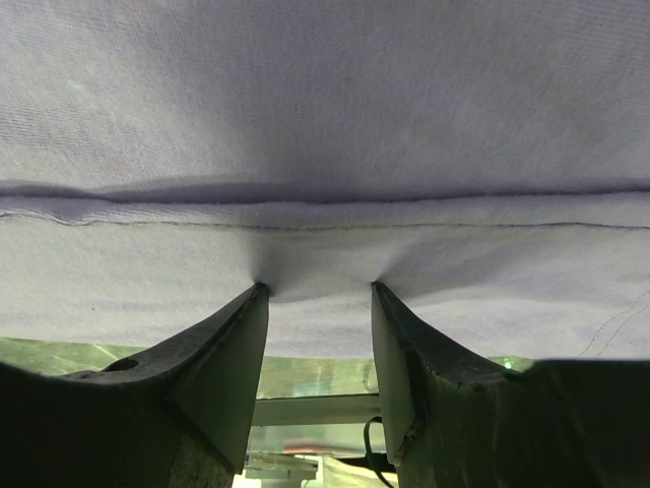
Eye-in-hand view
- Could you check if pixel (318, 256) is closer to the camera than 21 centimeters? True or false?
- true
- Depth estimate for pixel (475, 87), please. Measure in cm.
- Pixel (475, 87) sits about 7.6 centimeters away.
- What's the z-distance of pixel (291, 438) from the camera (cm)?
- 61.3 centimeters from the camera.
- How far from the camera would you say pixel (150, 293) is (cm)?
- It's 14.7 centimeters away.
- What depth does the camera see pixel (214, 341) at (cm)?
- 9.0 centimeters, roughly.
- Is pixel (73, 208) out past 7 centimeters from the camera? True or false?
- true
